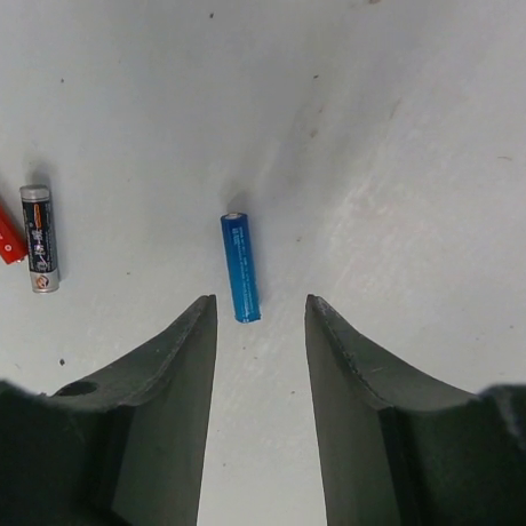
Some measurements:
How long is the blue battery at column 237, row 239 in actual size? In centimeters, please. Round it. around 4 centimeters
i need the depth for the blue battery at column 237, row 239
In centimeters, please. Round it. That's 17 centimeters.
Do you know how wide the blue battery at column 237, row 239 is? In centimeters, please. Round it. 1 centimeter
